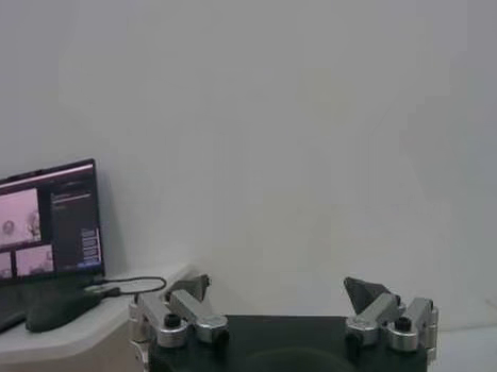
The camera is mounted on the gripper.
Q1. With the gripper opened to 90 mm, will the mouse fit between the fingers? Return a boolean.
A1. True

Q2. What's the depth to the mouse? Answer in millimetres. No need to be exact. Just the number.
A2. 472

